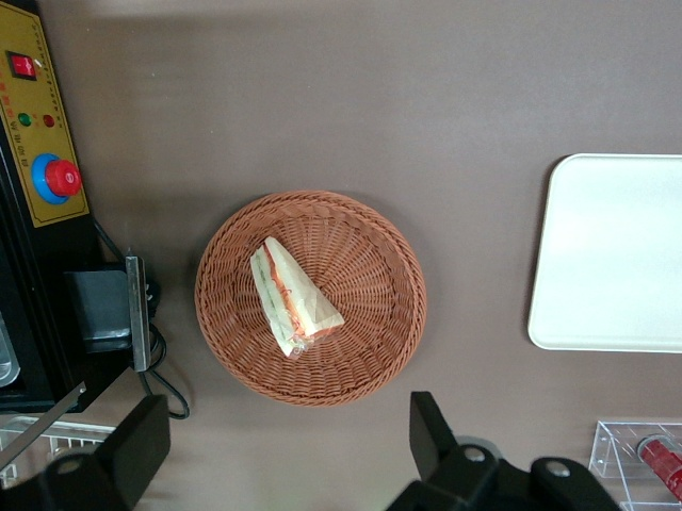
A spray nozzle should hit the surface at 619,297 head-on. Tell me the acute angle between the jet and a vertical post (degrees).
0
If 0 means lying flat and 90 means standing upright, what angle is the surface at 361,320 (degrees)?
2
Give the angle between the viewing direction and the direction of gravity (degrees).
16
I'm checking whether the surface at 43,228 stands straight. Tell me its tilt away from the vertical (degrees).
1
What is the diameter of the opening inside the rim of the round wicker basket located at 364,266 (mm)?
274
